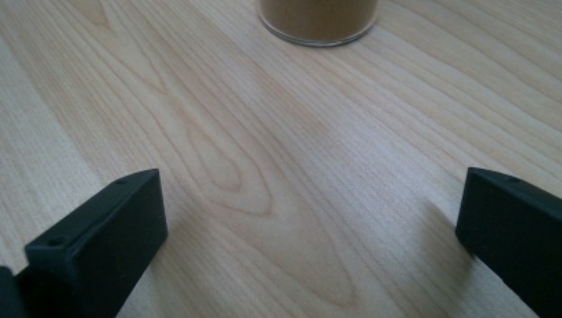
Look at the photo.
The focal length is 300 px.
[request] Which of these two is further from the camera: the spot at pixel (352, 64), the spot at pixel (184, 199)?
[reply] spot at pixel (352, 64)
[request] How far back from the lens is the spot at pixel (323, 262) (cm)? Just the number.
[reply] 9
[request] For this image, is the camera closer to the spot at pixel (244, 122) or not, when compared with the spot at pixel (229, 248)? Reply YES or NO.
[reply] NO
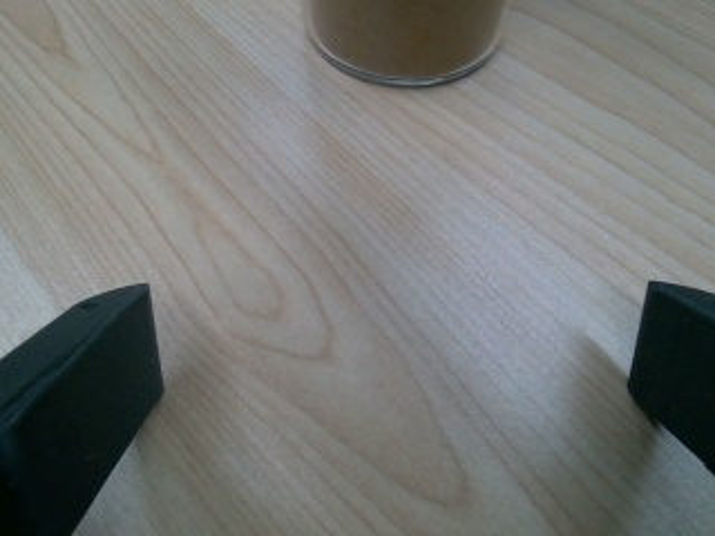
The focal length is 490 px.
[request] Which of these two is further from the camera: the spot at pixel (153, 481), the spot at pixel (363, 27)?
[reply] spot at pixel (363, 27)
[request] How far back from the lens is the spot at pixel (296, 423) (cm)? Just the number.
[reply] 9
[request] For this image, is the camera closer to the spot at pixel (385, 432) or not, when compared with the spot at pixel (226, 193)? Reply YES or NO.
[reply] YES
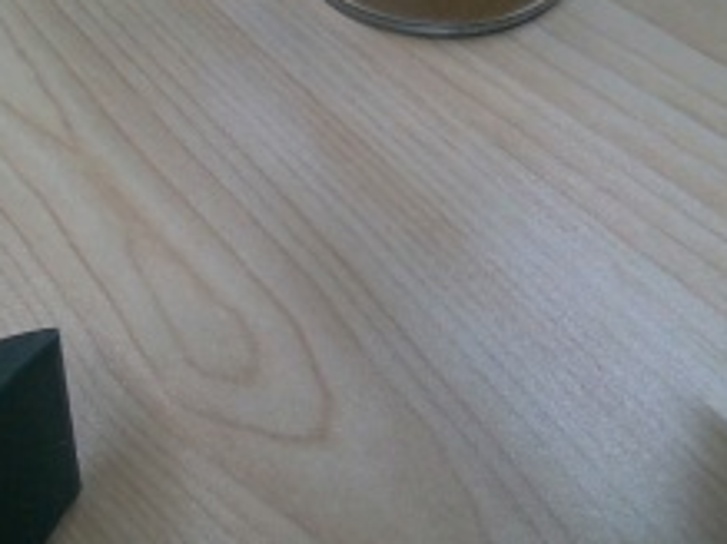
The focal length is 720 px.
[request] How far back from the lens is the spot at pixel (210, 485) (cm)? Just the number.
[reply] 9
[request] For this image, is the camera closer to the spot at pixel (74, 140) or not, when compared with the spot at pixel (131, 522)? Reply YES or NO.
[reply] NO
